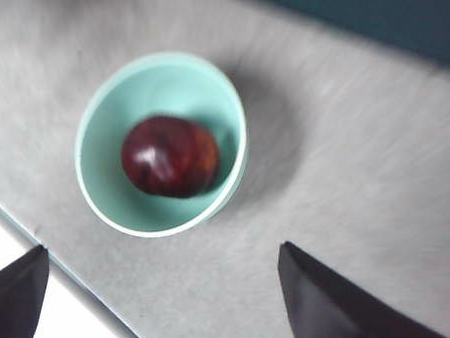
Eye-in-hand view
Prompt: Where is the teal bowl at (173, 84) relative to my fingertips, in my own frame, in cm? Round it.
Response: Right by 1 cm, up by 0 cm and forward by 21 cm.

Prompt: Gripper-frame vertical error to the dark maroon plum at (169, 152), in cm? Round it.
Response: Down by 3 cm.

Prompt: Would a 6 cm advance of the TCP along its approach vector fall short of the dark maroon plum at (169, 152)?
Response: Yes.

